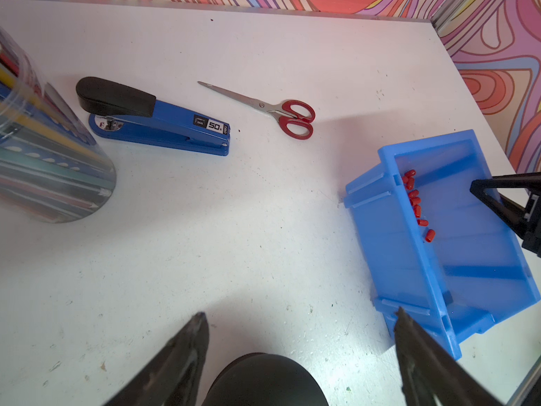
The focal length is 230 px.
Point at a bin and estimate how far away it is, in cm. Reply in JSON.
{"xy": [398, 270], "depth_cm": 27.6}
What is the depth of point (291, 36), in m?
0.44
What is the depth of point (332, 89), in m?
0.43
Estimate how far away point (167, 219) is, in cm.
27.1
